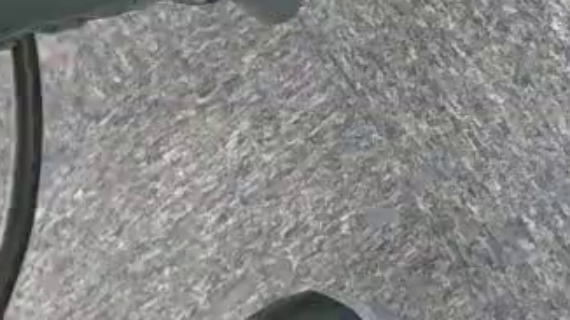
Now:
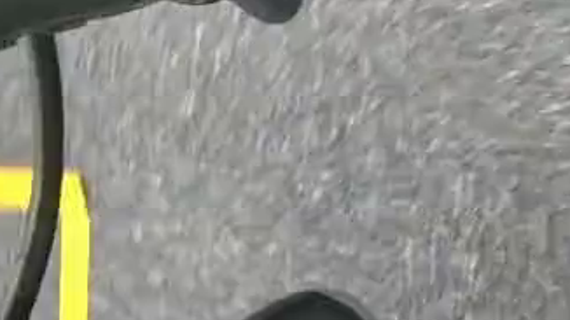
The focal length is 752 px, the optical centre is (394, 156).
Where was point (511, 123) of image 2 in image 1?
[473, 146]
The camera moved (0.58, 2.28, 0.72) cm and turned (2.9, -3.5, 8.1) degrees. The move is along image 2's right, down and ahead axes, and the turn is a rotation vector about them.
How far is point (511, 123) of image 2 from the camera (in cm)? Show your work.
In image 1: (473, 146)
Lens distortion: small
Without the rotation = (473, 146) rotated by (-2.9, 3.5, -8.1) degrees = (520, 170)
Shift in y = 170 − 123 = 47 px
Pixels from centre = 170 − 156 = 14 px
Depth = (focal length × move down − pixels from centre × move ahead) / shift = (752 × 2.28 − 14 × 0.72) / 47 = (1714.56 − 10.08) / 47 = 1704.48 / 47 = 36.3 cm
